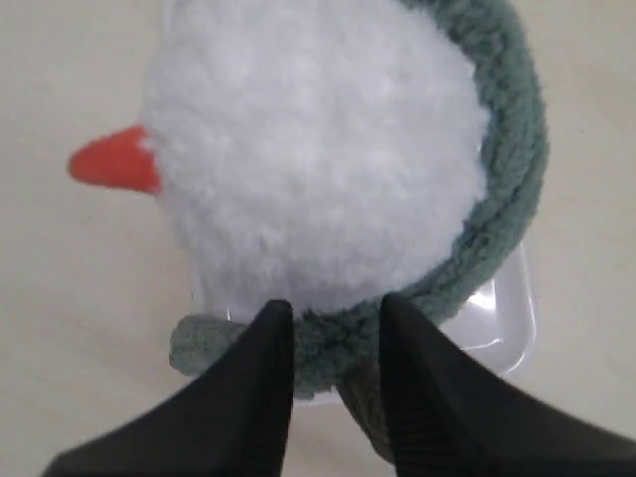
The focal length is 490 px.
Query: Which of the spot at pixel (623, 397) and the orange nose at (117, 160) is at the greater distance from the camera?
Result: The spot at pixel (623, 397)
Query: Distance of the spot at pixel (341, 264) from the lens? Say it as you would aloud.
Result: Five inches
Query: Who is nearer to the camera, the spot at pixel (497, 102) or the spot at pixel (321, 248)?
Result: The spot at pixel (321, 248)
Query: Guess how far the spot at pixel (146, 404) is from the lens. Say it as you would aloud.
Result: Eleven inches
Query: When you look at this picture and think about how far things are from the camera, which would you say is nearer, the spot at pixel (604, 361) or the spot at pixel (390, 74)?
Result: The spot at pixel (390, 74)
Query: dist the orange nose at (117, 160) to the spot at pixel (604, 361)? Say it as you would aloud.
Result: Twelve inches
